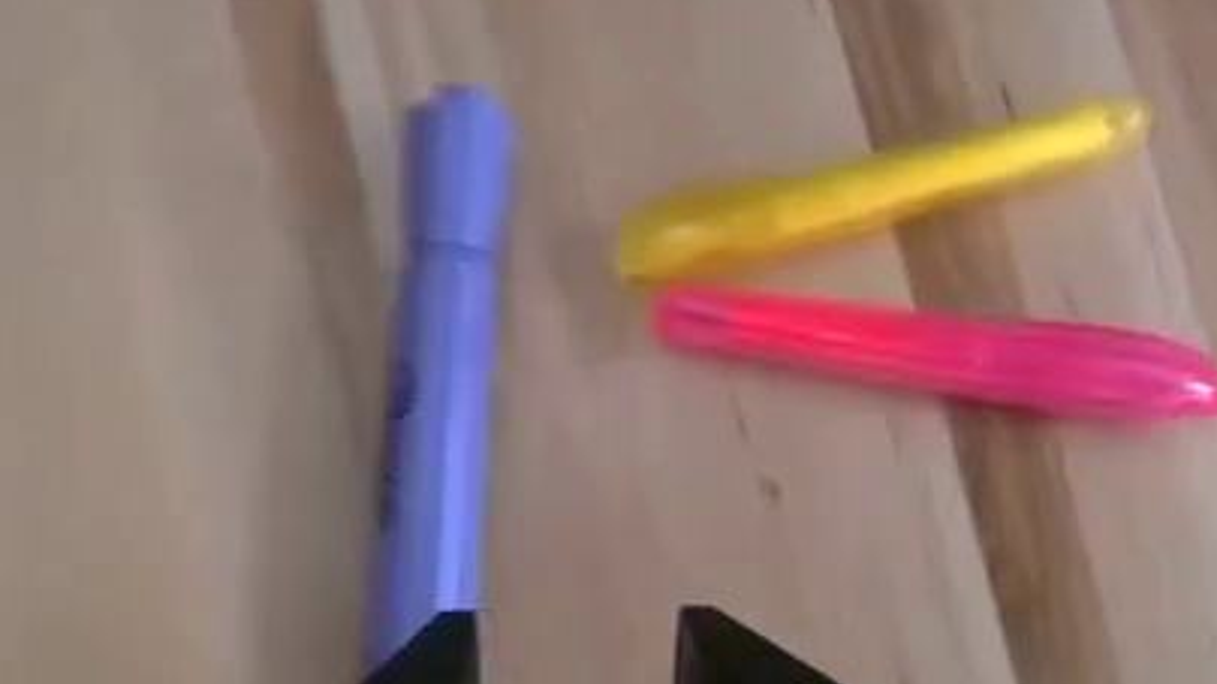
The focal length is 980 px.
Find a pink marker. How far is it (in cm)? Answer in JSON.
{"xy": [1082, 372], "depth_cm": 15.5}
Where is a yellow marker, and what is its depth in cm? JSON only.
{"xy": [712, 227], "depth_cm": 15.9}
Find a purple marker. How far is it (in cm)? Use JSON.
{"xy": [459, 149], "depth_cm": 15.9}
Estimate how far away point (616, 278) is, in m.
0.168
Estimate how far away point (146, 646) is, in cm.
17.1
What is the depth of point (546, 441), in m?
0.167
